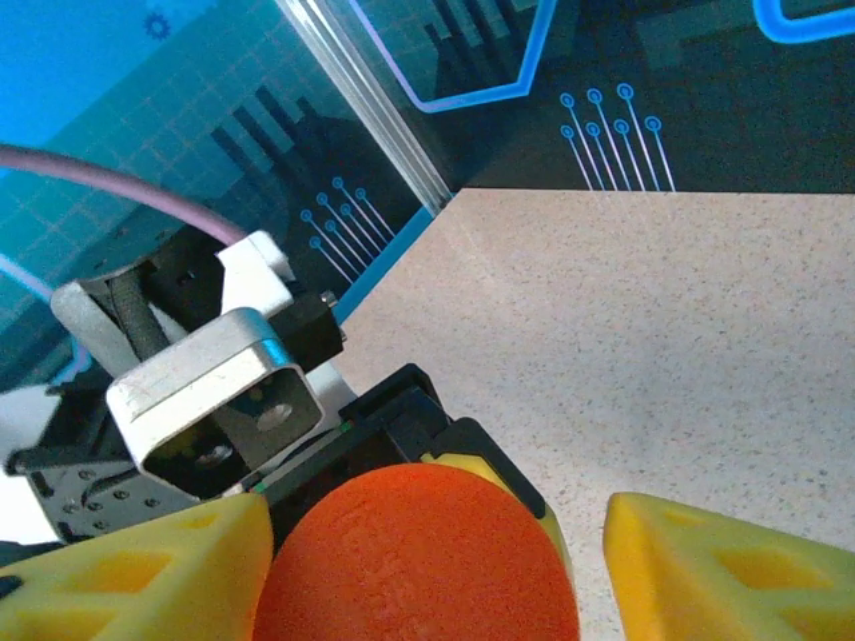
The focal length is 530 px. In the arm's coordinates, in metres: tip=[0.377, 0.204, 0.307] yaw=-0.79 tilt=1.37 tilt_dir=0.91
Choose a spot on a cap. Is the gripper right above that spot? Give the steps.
Cap: pixel (417, 554)
Where the gripper would land: (437, 520)
Gap right in the picture: about 0.000 m
Gap up in the picture: about -0.008 m
Picture right, in the arm's axes = (cos(yaw), sin(yaw)) = (cos(-0.79), sin(-0.79)) = (0.704, -0.710)
Picture up, in the arm's axes = (-sin(yaw), cos(yaw)) = (0.710, 0.704)
Move = gap right * picture right + gap up * picture up = 0.000 * (0.704, -0.710) + (-0.008) * (0.710, 0.704) = (-0.006, -0.006) m
New position = tip + move = (0.377, 0.204) + (-0.006, -0.006) = (0.371, 0.198) m
Distance to move = sqrt((-0.006)^2 + (-0.006)^2) = 0.008 m
Lined up (within 0.02 m)? 0.008 < 0.02, so yes
